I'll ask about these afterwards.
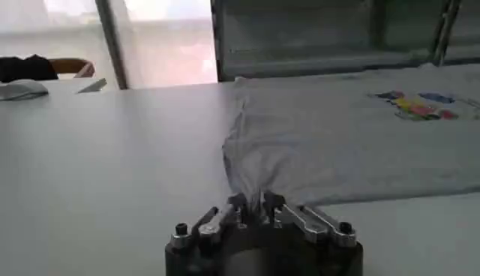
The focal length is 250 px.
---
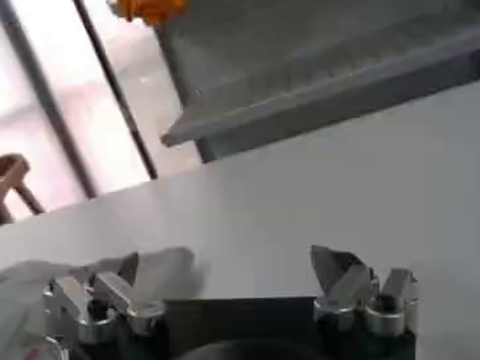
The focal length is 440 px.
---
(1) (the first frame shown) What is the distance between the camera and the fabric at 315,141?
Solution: 32.4 cm
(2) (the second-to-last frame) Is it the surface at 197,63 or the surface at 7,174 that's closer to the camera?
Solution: the surface at 7,174
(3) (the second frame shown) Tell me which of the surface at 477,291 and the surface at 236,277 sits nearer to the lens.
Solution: the surface at 477,291
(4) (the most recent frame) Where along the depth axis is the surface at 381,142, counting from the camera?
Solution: 48.6 cm
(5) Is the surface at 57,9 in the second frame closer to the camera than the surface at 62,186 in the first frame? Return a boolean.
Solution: false
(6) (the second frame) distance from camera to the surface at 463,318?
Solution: 23.8 cm
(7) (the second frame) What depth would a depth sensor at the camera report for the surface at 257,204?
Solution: 45.3 cm
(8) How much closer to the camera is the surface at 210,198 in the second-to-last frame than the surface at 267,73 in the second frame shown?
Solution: 117.5 cm
